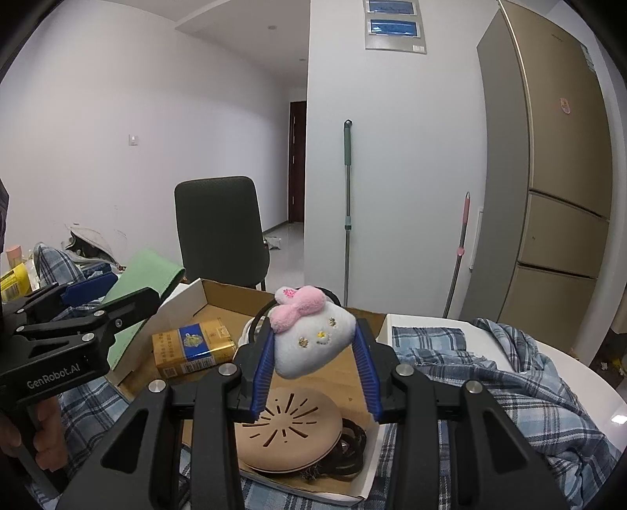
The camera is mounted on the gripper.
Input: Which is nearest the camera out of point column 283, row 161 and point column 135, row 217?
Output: Point column 135, row 217.
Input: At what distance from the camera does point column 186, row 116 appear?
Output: Roughly 1.66 m.
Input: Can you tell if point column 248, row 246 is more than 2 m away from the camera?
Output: Nope.
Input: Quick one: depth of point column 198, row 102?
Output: Roughly 1.74 m.
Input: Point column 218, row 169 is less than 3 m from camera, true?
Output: Yep.
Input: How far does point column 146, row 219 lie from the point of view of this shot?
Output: Roughly 1.55 m.
